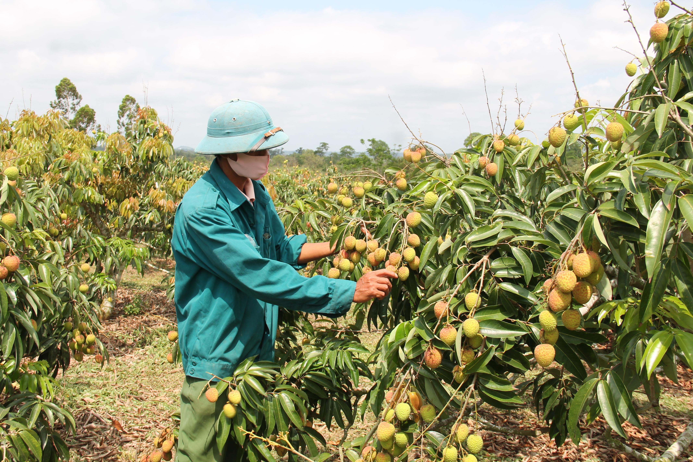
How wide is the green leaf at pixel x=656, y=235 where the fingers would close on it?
~0.04 m.

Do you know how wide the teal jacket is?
~0.56 m.

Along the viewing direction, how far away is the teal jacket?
~1.76 m.

